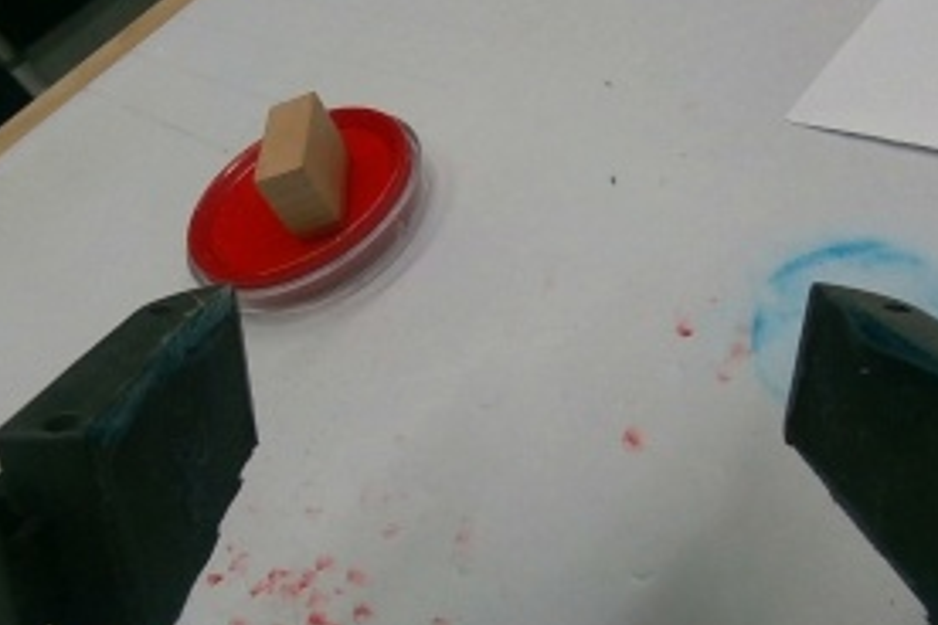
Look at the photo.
Q1. Along whichever side is longest, how long is the small light wooden block?
Options: 4.1 cm | 2.5 cm | 6.6 cm | 1.5 cm
A1. 4.1 cm

Q2. Depth to the round red dish, please.
Options: 68.7 cm | 20.4 cm | 37.5 cm
A2. 20.4 cm

Q3. Give the 3D distance separating the small light wooden block near (x=300, y=174) and the round red dish near (x=283, y=270).
Options: 2.7 cm | 1.6 cm
A3. 2.7 cm

